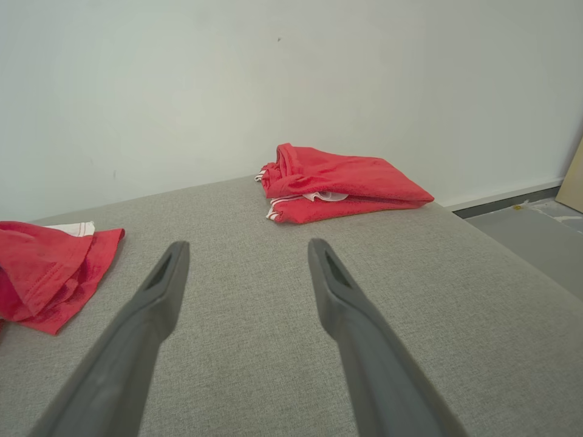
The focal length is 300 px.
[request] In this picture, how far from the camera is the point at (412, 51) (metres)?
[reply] ~0.660 m
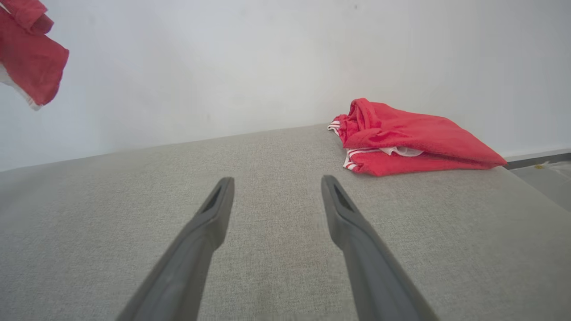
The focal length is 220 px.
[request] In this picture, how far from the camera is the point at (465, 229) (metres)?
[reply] ~0.209 m
